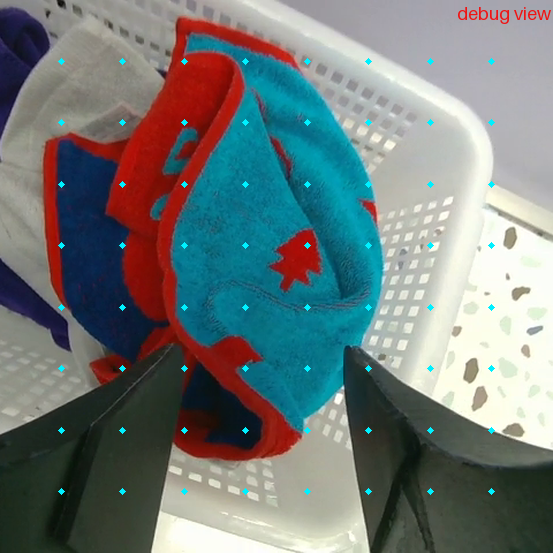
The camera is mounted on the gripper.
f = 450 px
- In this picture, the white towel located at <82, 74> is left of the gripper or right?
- Left.
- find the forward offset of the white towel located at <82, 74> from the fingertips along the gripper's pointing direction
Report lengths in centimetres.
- 17.2 cm.
